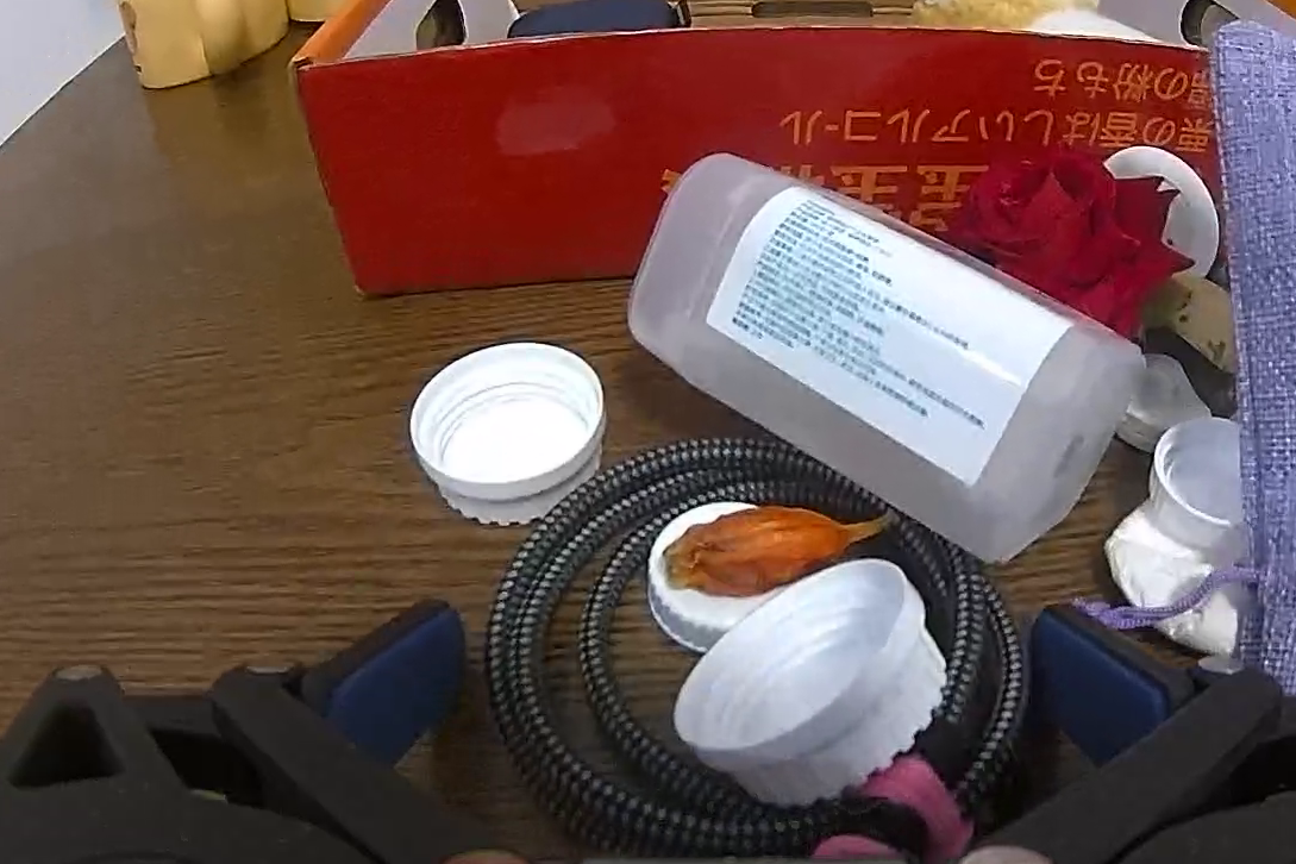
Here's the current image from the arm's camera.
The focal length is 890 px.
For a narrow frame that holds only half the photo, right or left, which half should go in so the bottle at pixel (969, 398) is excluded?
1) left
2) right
1) left

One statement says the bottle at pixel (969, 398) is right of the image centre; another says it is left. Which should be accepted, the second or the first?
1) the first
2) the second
1) the first

